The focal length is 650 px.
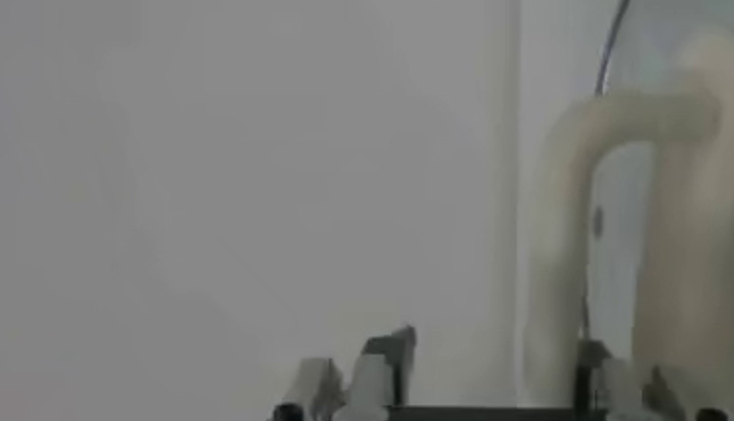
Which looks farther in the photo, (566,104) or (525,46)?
(525,46)

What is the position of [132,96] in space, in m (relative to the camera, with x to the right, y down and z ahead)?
(-0.173, -0.086, 0.508)

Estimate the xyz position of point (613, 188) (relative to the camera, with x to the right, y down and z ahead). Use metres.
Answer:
(0.117, -0.010, 0.292)

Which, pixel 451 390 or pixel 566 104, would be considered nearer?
pixel 566 104

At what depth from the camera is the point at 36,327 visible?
1.810 feet

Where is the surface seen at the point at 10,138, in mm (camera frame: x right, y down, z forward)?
(-264, -55, 521)

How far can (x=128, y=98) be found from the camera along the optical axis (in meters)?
0.509

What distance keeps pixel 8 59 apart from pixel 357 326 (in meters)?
0.328

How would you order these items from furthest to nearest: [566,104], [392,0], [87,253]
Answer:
1. [87,253]
2. [392,0]
3. [566,104]

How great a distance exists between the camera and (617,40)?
0.278m

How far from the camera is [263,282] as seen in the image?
532 mm

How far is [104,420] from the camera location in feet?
1.853

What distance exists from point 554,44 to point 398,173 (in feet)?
0.575

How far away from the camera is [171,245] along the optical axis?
53.1 cm

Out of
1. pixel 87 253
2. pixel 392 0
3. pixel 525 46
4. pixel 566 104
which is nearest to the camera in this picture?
pixel 566 104

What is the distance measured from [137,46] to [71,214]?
0.461ft

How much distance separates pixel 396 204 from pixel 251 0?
187 mm

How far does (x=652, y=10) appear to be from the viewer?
0.240 meters

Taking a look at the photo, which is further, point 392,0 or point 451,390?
point 451,390

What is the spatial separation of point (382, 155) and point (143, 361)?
0.256 metres

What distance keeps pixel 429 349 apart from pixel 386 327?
40 mm

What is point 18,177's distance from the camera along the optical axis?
1.728 feet

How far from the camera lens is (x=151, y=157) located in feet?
1.696
